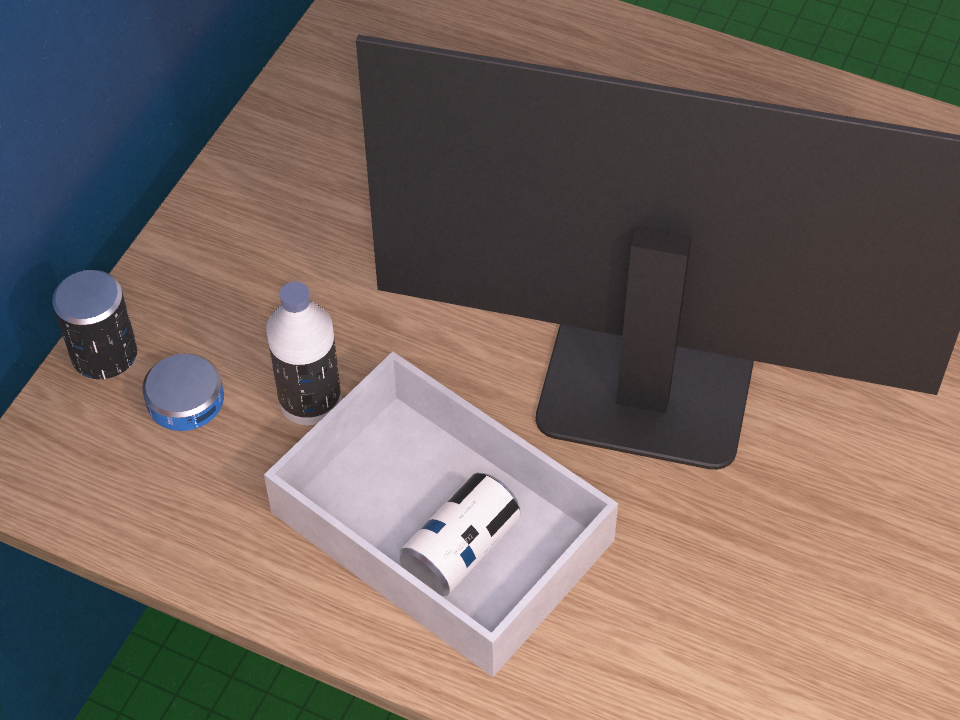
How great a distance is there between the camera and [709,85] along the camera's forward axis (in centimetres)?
223.9

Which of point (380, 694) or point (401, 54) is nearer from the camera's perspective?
point (401, 54)

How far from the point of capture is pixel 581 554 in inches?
70.40

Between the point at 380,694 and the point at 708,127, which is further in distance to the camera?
the point at 380,694

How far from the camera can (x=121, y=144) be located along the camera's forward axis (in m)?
2.10

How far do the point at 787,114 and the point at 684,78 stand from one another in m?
0.69

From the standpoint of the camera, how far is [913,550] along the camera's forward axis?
1848 millimetres

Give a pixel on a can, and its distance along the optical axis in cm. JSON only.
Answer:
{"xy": [183, 392], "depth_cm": 192.9}

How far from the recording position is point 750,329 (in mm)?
1829

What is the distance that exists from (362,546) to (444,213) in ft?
1.12

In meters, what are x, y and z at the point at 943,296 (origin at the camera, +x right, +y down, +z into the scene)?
(0.445, -0.061, 1.718)

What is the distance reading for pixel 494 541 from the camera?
1.81 meters

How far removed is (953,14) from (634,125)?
6.466 ft

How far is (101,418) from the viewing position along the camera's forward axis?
195.2 cm

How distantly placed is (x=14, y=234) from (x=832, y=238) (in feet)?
2.89

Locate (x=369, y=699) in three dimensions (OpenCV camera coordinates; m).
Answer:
(-0.110, 0.337, 1.777)

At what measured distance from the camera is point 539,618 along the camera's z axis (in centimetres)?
178.9

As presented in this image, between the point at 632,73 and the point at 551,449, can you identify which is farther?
the point at 632,73
